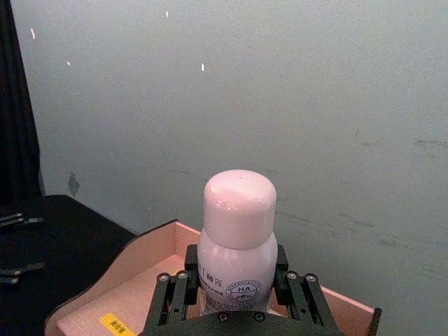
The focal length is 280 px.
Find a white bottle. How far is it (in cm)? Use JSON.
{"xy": [236, 248], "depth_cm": 12.3}
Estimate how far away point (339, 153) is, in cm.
33.2
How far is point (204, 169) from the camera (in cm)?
47.2
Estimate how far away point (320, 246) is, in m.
0.372
